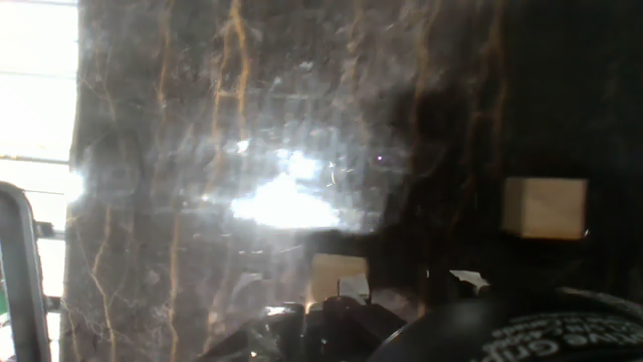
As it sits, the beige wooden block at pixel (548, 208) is 3.1cm tall.
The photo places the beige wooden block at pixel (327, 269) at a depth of 26.0cm.
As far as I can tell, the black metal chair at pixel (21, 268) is 26.8cm from the camera.
